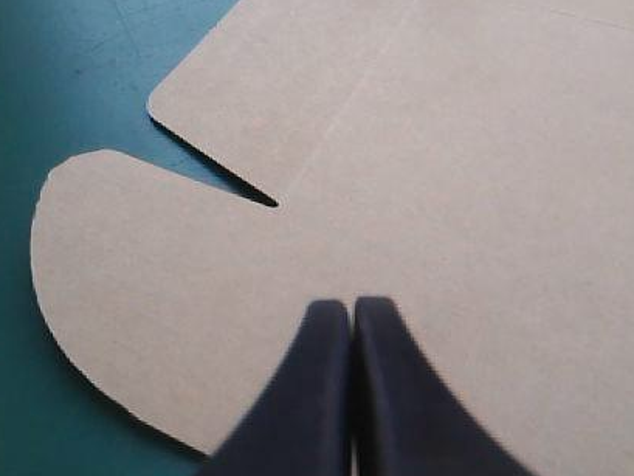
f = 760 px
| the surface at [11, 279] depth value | 0.315m |
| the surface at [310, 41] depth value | 0.395m |
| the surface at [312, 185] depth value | 0.334m |
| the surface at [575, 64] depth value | 0.370m |
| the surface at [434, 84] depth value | 0.368m |
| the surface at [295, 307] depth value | 0.297m |
